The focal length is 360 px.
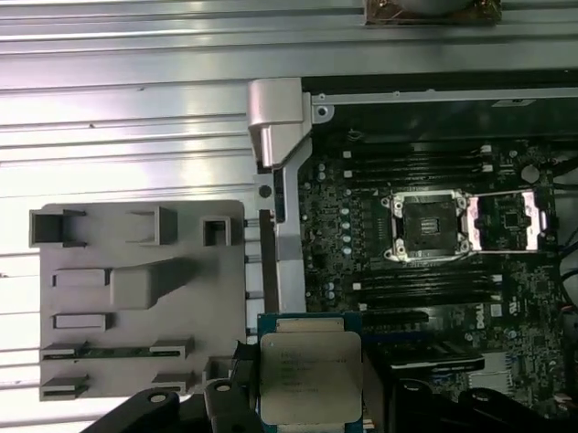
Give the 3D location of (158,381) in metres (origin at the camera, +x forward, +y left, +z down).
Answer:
(0.366, 0.133, 0.169)

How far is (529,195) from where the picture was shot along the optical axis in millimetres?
345

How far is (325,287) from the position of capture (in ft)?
1.246

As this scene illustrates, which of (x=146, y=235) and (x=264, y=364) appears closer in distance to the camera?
(x=264, y=364)

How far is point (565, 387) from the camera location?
15.16 inches

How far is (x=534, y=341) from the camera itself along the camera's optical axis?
0.387 m

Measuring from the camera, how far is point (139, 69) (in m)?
0.404

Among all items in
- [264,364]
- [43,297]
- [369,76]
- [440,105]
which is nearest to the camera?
[264,364]

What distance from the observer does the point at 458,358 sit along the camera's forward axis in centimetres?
31.3

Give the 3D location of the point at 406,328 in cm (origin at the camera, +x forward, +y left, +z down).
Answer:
(38.2, -12.5, 11.9)

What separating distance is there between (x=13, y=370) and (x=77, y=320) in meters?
0.099

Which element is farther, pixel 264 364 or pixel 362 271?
pixel 362 271

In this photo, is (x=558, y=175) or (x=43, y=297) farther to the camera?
(x=558, y=175)

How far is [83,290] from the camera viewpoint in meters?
0.380

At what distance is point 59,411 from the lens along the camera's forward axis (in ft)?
1.255

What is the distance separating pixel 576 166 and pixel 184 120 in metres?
0.444

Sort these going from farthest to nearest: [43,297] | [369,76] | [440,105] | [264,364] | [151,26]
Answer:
[151,26]
[43,297]
[440,105]
[369,76]
[264,364]

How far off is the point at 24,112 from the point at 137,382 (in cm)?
32.1

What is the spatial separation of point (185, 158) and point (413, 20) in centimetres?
30.6

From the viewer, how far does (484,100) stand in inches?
9.60

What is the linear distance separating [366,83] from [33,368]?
0.438m

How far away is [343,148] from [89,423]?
1.321 feet

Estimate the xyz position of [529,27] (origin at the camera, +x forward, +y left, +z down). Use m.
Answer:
(0.425, -0.283, -0.222)
